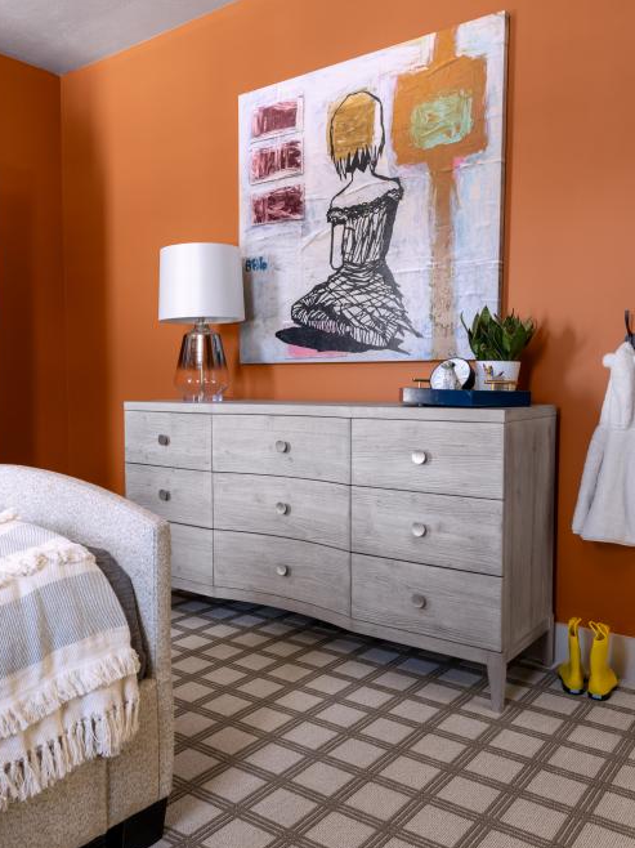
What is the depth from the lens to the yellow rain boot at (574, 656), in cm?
235.7
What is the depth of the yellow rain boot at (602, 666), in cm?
230.9
